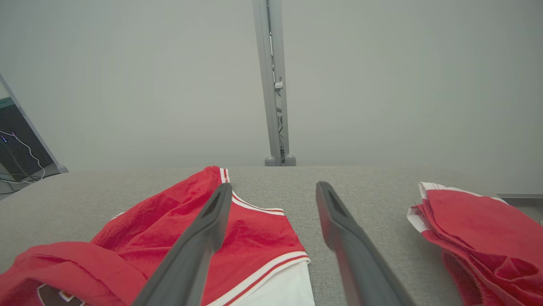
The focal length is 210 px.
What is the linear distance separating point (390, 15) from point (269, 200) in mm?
553

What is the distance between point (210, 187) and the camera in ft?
1.073

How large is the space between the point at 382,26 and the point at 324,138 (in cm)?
33.4

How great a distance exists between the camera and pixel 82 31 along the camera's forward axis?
61.1 centimetres

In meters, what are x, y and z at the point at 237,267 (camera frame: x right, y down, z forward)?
(-0.037, 0.111, 0.237)

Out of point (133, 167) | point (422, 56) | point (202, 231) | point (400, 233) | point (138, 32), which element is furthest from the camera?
point (133, 167)

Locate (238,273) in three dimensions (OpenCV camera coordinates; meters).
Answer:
(-0.036, 0.114, 0.230)

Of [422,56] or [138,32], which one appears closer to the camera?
[422,56]

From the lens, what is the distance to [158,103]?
0.707 meters

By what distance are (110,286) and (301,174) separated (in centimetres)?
32.7

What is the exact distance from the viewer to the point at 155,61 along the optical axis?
0.637 metres

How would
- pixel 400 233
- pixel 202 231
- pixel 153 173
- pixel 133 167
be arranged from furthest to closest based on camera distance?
pixel 133 167, pixel 153 173, pixel 400 233, pixel 202 231

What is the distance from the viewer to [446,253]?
22.1 cm

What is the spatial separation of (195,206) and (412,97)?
65.2 cm

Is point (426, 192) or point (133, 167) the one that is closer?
point (426, 192)

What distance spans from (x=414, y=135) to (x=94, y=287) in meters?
0.804

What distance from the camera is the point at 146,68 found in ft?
2.136

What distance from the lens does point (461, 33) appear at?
501 mm

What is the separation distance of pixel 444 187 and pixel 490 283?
0.116m

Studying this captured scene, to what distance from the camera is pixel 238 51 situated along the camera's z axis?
23.41 inches

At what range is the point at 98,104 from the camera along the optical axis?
2.412 ft

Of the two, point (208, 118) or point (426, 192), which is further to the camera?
point (208, 118)

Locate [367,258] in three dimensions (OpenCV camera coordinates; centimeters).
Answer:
(3.1, 2.8, 6.6)
